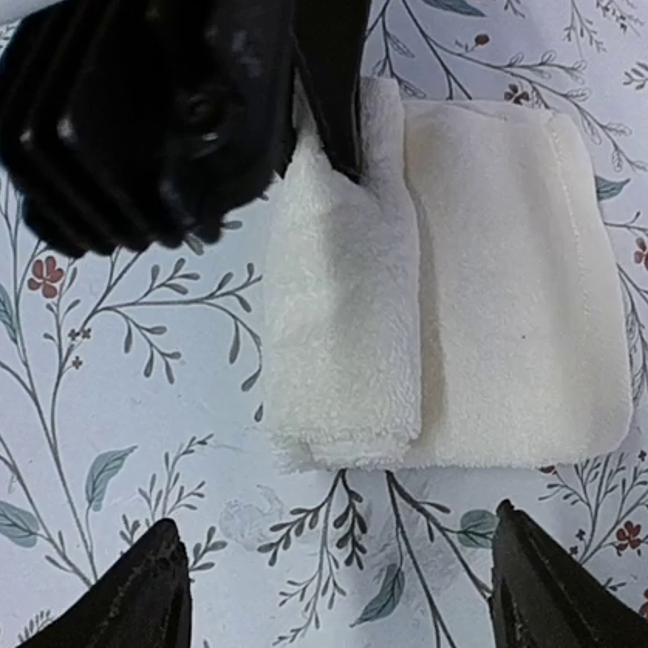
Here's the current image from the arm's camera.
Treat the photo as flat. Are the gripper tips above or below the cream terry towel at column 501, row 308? Below.
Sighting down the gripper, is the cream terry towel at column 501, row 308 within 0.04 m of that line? No.
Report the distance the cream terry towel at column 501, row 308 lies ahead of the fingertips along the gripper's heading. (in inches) 3.1 in.
